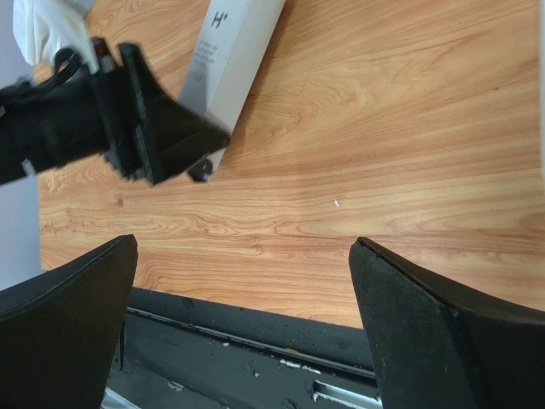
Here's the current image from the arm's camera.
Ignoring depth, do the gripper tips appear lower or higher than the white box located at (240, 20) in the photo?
In the photo, the gripper tips appear lower than the white box located at (240, 20).
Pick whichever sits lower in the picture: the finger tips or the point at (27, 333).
In the picture, the point at (27, 333) appears lower than the finger tips.
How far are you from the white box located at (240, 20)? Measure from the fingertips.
I'd put it at 20.7 centimeters.
